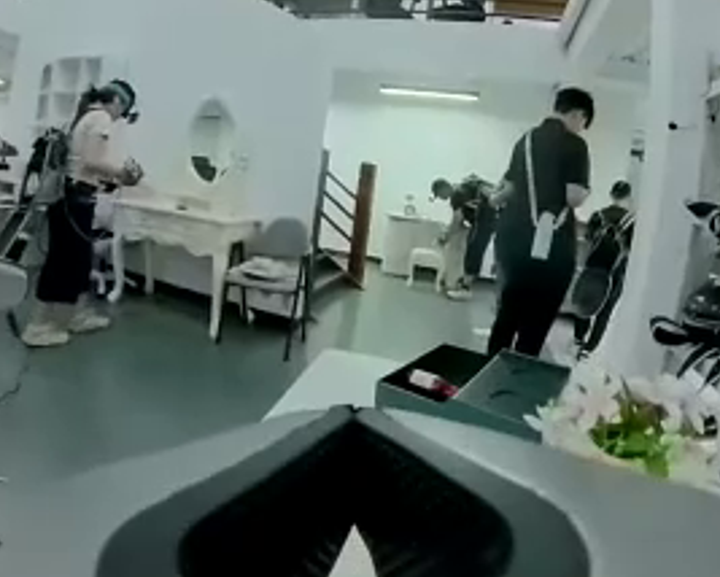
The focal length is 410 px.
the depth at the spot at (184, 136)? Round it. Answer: 9 feet
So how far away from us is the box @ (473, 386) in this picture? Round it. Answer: 2 feet
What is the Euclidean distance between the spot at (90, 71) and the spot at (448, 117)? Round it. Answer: 13 feet
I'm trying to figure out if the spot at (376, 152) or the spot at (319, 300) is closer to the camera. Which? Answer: the spot at (319, 300)
